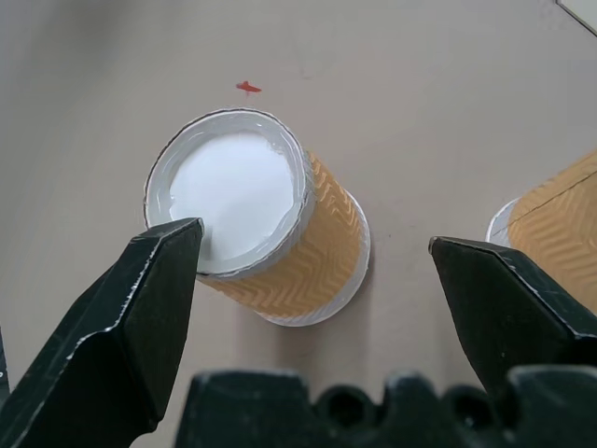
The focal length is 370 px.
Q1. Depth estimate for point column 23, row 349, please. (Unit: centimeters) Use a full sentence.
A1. Point column 23, row 349 has a depth from the camera of 18.2 cm.

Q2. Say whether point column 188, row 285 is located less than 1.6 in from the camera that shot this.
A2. Nope

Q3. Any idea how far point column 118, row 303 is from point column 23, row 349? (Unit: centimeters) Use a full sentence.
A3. The distance separating point column 118, row 303 and point column 23, row 349 is roughly 17.0 cm.

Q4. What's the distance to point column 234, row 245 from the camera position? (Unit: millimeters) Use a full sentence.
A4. Point column 234, row 245 sits 113 mm from the camera.

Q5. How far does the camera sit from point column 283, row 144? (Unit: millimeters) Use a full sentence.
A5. Point column 283, row 144 is at a depth of 119 mm.

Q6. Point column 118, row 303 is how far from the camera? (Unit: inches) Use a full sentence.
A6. The z-distance from the camera to point column 118, row 303 is 2.3 in.

